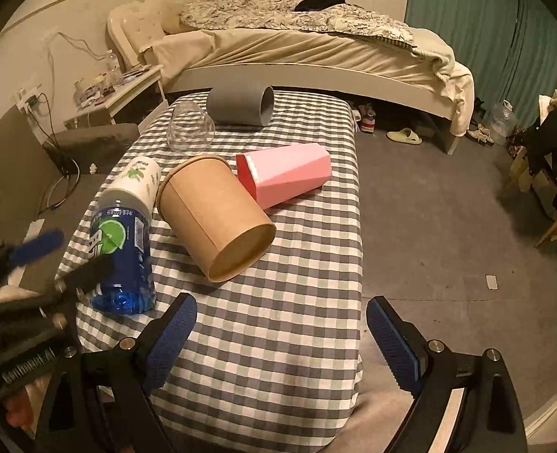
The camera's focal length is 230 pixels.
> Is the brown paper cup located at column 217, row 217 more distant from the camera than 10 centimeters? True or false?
true
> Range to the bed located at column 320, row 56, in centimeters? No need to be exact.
It's about 91 centimeters away.
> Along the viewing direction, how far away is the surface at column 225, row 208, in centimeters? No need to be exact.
About 17 centimeters from the camera.
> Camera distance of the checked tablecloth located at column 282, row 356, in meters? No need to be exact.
It's about 0.18 meters away.
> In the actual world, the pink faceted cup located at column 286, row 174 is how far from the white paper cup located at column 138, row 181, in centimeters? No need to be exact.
It's about 16 centimeters.
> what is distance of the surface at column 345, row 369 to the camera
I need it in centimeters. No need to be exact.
The camera is 17 centimeters from the surface at column 345, row 369.
